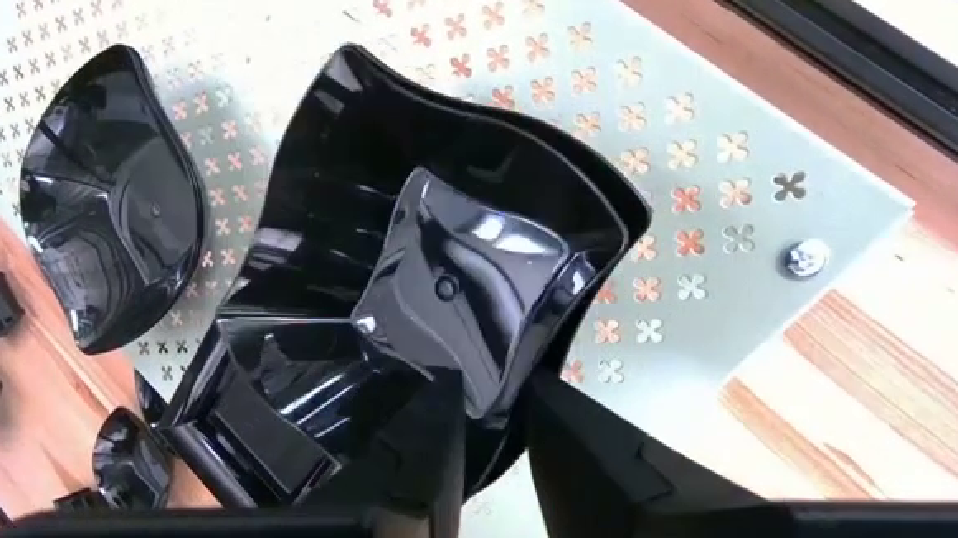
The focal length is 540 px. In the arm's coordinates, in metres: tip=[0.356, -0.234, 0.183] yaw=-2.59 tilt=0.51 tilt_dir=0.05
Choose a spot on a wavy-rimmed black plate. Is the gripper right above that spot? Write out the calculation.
Wavy-rimmed black plate: at (456, 263)
Spot straight below the gripper: (498, 387)
Gap right in the image ≈ -0.010 m
Gap up in the image ≈ 0.025 m
Image right, in the arm's axes = (cos(yaw), sin(yaw)) = (cos(-2.59), sin(-2.59)) = (-0.852, -0.524)
Image up, in the arm's axes = (-sin(yaw), cos(yaw)) = (0.524, -0.852)
Move = gap right × image right + gap up × image up = -0.010 × (-0.852, -0.524) + 0.025 × (0.524, -0.852) = (0.022, -0.016) m
New position = tip + move = (0.356, -0.234) + (0.022, -0.016) = (0.378, -0.250) m
Distance to move = √(0.022² + (-0.016)²) = 0.027 m
Lined up (within 0.02 m)? 0.027 ≥ 0.02, so no
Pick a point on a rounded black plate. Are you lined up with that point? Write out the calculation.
Rounded black plate: at (108, 197)
Spot straight below the gripper: (498, 387)
Gap right in the image ≈ -0.151 m
Gap up in the image ≈ 0.043 m
Image right, in the arm's axes = (cos(yaw), sin(yaw)) = (cos(-2.59), sin(-2.59)) = (-0.852, -0.524)
Image up, in the arm's axes = (-sin(yaw), cos(yaw)) = (0.524, -0.852)
Move = gap right × image right + gap up × image up = -0.151 × (-0.852, -0.524) + 0.043 × (0.524, -0.852) = (0.151, 0.042) m
New position = tip + move = (0.356, -0.234) + (0.151, 0.042) = (0.507, -0.192) m
Distance to move = √(0.151² + 0.042²) = 0.157 m
Lined up (within 0.02 m)? 0.157 ≥ 0.02, so no
